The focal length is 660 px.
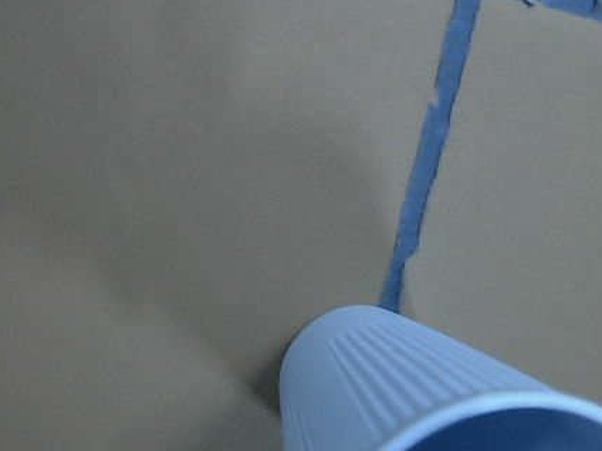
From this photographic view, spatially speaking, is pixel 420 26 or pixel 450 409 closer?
pixel 450 409

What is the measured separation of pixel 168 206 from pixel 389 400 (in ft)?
0.34

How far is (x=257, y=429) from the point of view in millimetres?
236

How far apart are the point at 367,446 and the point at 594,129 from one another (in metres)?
0.16

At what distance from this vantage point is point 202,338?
0.23m

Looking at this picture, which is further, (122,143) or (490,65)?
(490,65)

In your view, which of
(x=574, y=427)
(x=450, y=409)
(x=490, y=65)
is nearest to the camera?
(x=450, y=409)

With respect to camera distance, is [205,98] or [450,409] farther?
[205,98]

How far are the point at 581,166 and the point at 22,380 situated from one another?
8.25 inches

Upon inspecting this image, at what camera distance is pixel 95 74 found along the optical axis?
20.4 centimetres

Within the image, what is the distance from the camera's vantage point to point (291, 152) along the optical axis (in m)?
0.22

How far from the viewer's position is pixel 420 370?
156mm

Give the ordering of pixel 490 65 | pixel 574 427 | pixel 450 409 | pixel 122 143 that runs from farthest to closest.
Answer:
pixel 490 65 → pixel 122 143 → pixel 574 427 → pixel 450 409

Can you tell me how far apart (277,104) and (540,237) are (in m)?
0.11

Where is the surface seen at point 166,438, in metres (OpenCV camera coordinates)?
(-0.047, 0.074, 0.230)

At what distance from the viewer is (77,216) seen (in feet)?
0.69

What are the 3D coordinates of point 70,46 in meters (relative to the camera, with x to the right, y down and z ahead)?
(-0.072, -0.056, 0.201)

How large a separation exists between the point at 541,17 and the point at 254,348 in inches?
6.01

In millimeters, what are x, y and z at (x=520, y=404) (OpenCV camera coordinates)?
(43, 35, 132)

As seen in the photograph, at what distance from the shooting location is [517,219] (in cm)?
24.4

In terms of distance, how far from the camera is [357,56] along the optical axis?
0.22 meters

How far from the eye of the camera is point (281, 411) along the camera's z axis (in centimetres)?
22.5

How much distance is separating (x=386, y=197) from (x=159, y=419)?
11.0 cm
